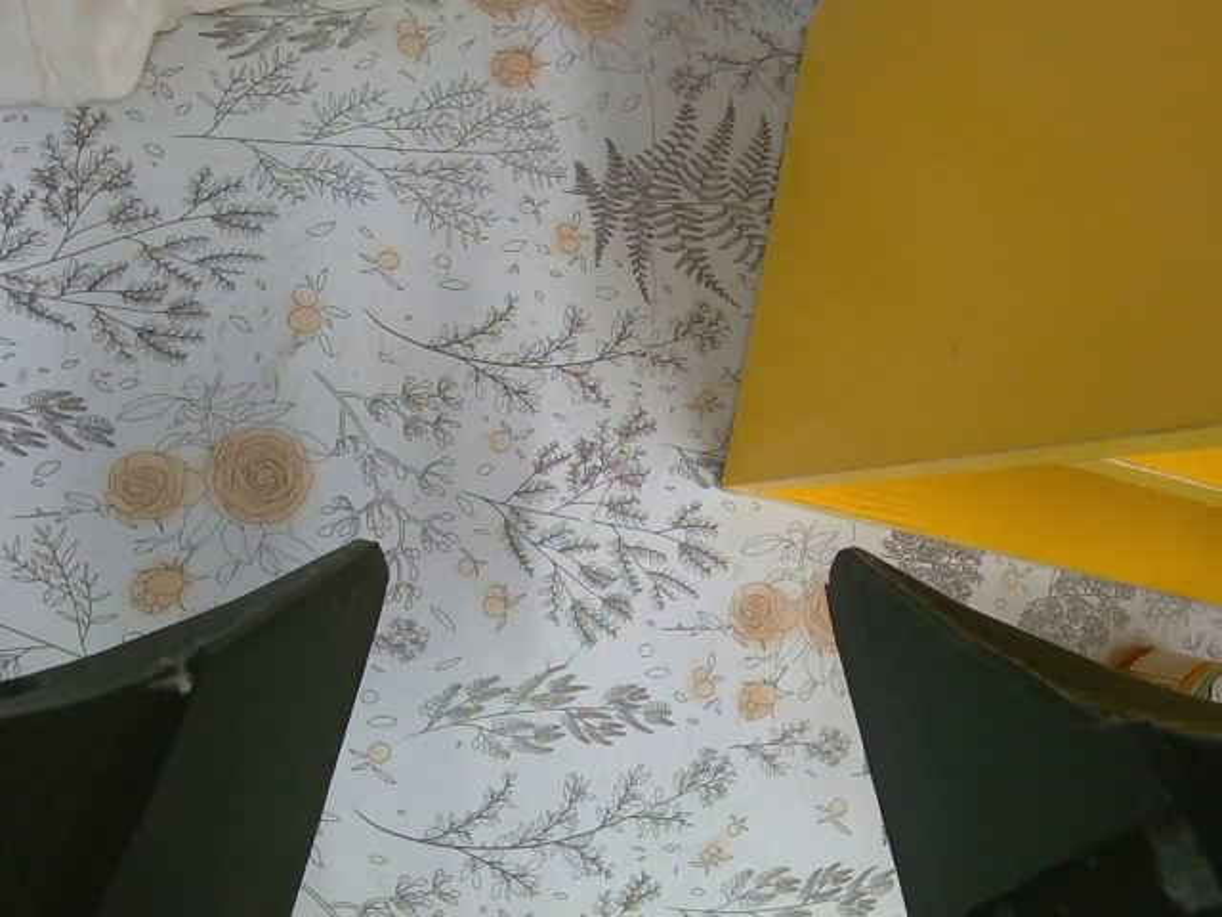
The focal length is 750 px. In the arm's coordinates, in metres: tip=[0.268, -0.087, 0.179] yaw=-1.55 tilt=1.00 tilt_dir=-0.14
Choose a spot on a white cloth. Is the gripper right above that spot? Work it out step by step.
White cloth: at (69, 52)
Spot straight below the gripper: (503, 553)
Error right in the image ≈ -0.164 m
Error up in the image ≈ 0.180 m
Image right, in the arm's axes = (cos(yaw), sin(yaw)) = (cos(-1.55), sin(-1.55)) = (0.021, -1.000)
Image up, in the arm's axes = (-sin(yaw), cos(yaw)) = (1.000, 0.021)
Move = error right × image right + error up × image up = -0.164 × (0.021, -1.000) + 0.180 × (1.000, 0.021) = (0.177, 0.168) m
New position = tip + move = (0.268, -0.087) + (0.177, 0.168) = (0.445, 0.081) m
Distance to move = √(0.177² + 0.168²) = 0.244 m
Lined up (within 0.02 m)? 0.244 ≥ 0.02, so no
